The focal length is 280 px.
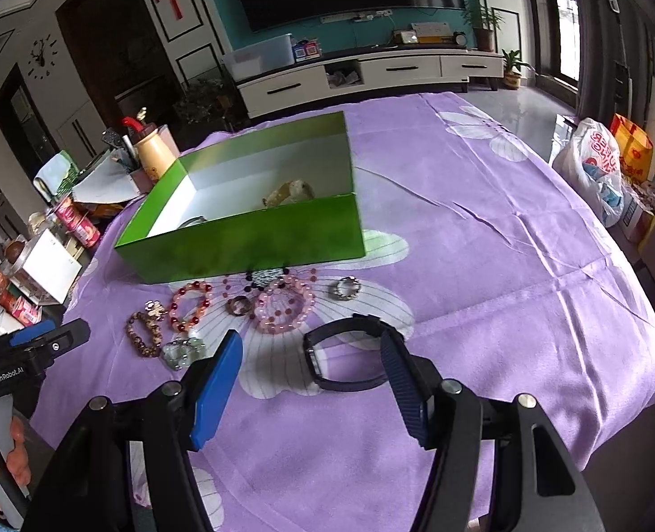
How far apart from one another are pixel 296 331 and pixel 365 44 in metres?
2.229

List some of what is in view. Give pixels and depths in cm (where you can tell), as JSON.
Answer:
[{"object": "black wristwatch", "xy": [344, 357], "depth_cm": 19.9}, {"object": "small silver ring", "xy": [346, 288]}, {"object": "purple floral tablecloth", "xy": [518, 286], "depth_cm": 19.8}]

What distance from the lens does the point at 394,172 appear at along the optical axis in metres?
0.335

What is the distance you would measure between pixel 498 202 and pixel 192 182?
45.3cm

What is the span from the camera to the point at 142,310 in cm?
27.5

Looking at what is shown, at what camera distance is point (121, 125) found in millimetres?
1866

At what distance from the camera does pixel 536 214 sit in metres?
0.241

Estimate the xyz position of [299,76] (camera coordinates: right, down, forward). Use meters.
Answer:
(-0.171, -1.264, 1.520)

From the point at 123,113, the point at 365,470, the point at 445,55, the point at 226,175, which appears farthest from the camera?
the point at 123,113

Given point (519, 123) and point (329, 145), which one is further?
point (519, 123)

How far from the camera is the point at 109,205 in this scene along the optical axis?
1.452ft

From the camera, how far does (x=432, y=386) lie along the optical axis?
7.5 cm

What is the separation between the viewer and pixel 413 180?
0.317m

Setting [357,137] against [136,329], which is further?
[357,137]

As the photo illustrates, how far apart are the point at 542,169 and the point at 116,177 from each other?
792mm

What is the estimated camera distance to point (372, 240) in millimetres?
269

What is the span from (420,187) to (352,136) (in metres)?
0.190

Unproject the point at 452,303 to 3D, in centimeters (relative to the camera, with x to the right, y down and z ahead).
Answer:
(10.2, 3.1, 20.6)
